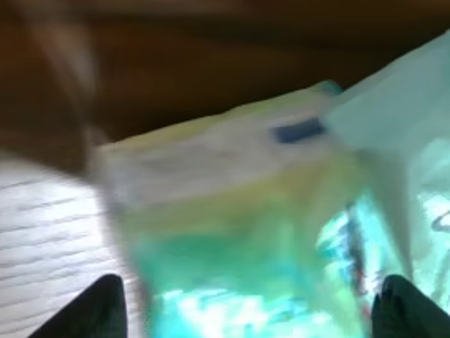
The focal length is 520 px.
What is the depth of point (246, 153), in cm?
9.3
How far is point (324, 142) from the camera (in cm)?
9.3
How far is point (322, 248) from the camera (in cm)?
8.9
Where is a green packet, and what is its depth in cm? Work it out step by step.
Position in the image: (244, 208)
Opposite edges: (145, 289), (382, 226)
Apparent span = sqrt((382 - 145)^2 + (289 - 226)^2) = 245 px
True span ≈ 4.2 cm
Depth = focal length * true span / apparent span = 520 * 4.2 / 245 = 8.9 cm
